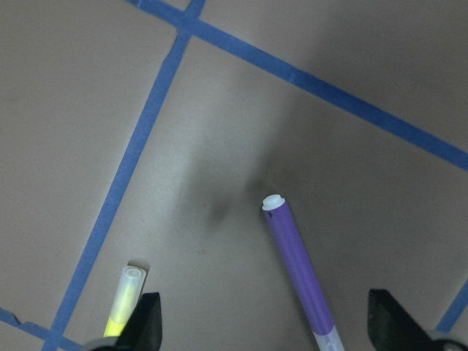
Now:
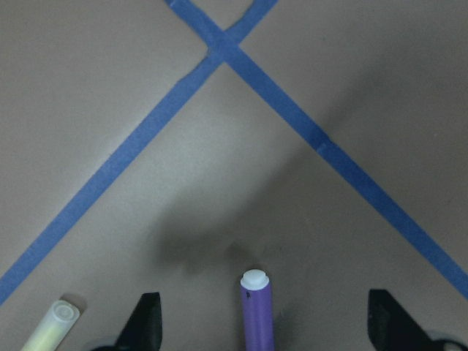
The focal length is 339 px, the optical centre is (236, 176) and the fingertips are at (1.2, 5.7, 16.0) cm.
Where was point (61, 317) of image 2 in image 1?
[132, 276]
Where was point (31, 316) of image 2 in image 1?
[109, 286]
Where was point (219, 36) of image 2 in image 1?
[182, 16]
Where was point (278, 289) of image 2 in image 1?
[296, 206]
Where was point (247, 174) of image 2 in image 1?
[240, 119]
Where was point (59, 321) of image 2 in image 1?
[132, 279]
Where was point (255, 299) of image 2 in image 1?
[277, 217]
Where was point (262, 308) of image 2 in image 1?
[286, 222]
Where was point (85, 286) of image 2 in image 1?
[144, 249]
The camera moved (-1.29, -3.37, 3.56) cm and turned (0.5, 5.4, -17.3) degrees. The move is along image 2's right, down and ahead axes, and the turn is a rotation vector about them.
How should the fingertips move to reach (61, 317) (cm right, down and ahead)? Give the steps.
Same point in image 1: (132, 276)
Lens distortion: small
Corrected for the turn = (132, 276) rotated by (-0.5, -5.4, 17.3) degrees = (69, 241)
Parallax in y = 241 - 317 = -76 px
Pixels from centre = 241 - 176 = 65 px
Depth = (focal length * move down - pixels from centre * move ahead) / parallax = (339 * (-3.37) - 65 * 3.56) / (-76) = (-1142.43 - 231.4) / (-76) = -1373.83 / (-76) = 18.1 cm
Right of the camera = (x - centre x) * depth / focal length = (61 - 236) * 18.1 / 339 = -9.3 cm
Down from the camera = (y - centre y) * depth / focal length = (317 - 176) * 18.1 / 339 = 7.5 cm
Offset = (right, down, depth) - fingertips = (-9.3, 7.5, 18.1) - (1.2, 5.7, 16.0) = (-10.5, 1.8, 2.1) cm
Would the fingertips close on that exact spot? no
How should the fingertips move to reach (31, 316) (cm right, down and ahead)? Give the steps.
Same point in image 1: (109, 286)
Lens distortion: small
Corrected for the turn = (109, 286) rotated by (-0.5, -5.4, 17.3) degrees = (42, 245)
Parallax in y = 245 - 316 = -71 px
Pixels from centre = 245 - 176 = 69 px
Depth = (focal length * move down - pixels from centre * move ahead) / parallax = (339 * (-3.37) - 69 * 3.56) / (-71) = (-1142.43 - 245.64) / (-71) = -1388.07 / (-71) = 19.6 cm
Right of the camera = (x - centre x) * depth / focal length = (31 - 236) * 19.6 / 339 = -11.9 cm
Down from the camera = (y - centre y) * depth / focal length = (316 - 176) * 19.6 / 339 = 8.1 cm
Offset = (right, down, depth) - fingertips = (-11.9, 8.1, 19.6) - (1.2, 5.7, 16.0) = (-13.1, 2.4, 3.6) cm
Would the fingertips close on that exact spot? no
